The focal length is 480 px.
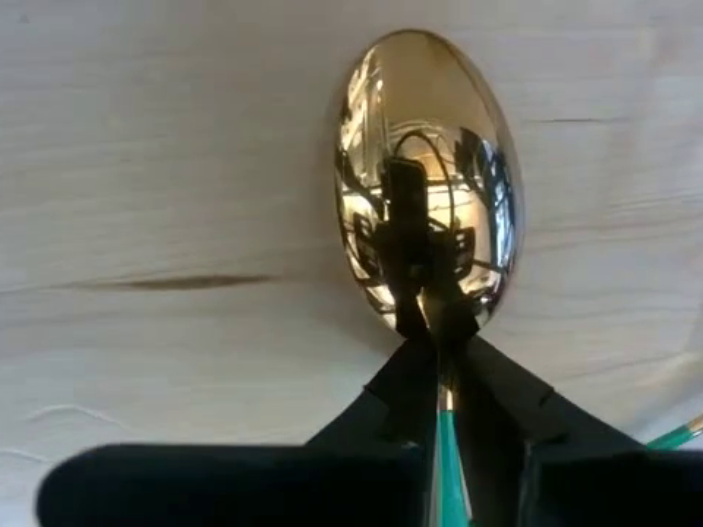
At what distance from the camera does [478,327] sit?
0.10 metres

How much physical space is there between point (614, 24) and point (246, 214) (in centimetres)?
7.1

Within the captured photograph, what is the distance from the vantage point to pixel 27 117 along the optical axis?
0.238 ft

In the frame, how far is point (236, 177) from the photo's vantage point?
8.0 centimetres

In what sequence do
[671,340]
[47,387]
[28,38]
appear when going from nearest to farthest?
[28,38] → [47,387] → [671,340]

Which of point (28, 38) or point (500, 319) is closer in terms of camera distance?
point (28, 38)

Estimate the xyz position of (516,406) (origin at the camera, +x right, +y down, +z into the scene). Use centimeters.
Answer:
(2.3, 2.0, 6.6)

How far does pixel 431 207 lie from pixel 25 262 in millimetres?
70

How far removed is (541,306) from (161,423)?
85 millimetres

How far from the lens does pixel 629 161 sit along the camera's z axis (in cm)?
9.1

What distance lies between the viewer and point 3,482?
101 mm

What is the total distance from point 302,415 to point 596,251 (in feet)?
0.24

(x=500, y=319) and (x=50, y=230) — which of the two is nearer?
(x=50, y=230)

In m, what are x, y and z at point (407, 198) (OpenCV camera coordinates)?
(0.010, -0.012, 0.086)

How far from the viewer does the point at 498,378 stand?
0.08 metres

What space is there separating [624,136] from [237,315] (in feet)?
0.27

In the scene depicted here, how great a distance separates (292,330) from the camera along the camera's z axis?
0.311ft

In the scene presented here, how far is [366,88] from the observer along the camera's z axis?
3.16 inches

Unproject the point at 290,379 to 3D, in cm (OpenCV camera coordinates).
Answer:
(-1.3, 2.4, 10.0)

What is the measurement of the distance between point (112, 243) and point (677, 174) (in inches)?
4.31

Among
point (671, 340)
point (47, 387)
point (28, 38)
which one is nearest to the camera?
point (28, 38)

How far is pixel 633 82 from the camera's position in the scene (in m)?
0.08

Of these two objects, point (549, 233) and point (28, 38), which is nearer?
point (28, 38)
